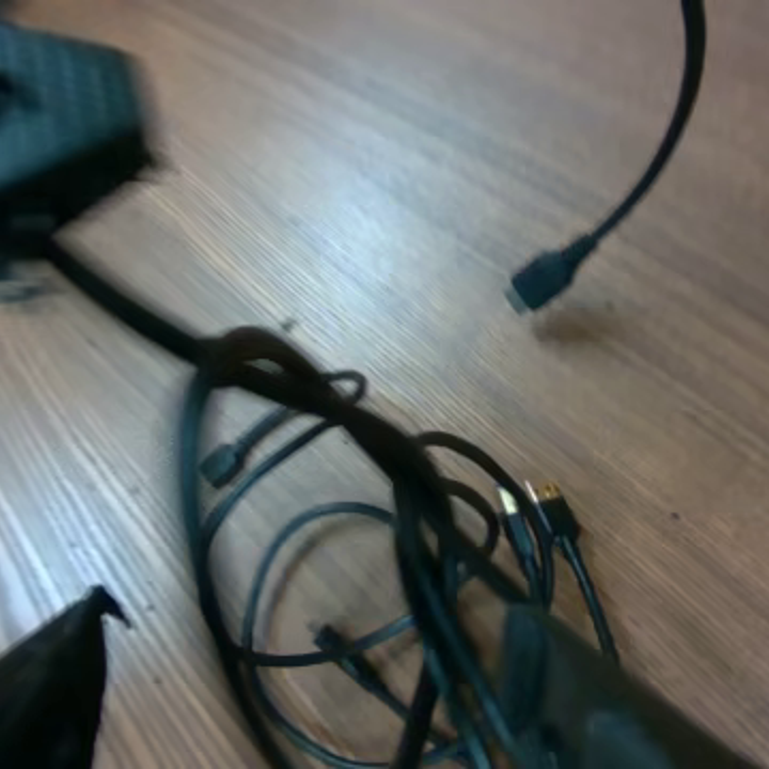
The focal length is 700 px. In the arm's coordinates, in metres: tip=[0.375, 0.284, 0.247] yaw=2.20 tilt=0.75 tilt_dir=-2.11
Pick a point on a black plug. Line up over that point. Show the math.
Black plug: pixel (541, 280)
Spot straight below the gripper: (499, 582)
Offset right in the picture ≈ 0.030 m
Offset up in the picture ≈ 0.133 m
Picture right, in the arm's axes = (cos(yaw), sin(yaw)) = (cos(2.20), sin(2.20)) = (-0.589, 0.808)
Picture up, in the arm's axes = (-sin(yaw), cos(yaw)) = (-0.808, -0.589)
Move = offset right * picture right + offset up * picture up = 0.030 * (-0.589, 0.808) + 0.133 * (-0.808, -0.589) = (-0.125, -0.054) m
Goal = tip + move = (0.375, 0.284) + (-0.125, -0.054) = (0.250, 0.230) m
Distance to move = sqrt((-0.125)^2 + (-0.054)^2) = 0.136 m
Already lined up (within 0.02 m)? 0.136 >= 0.02, so no
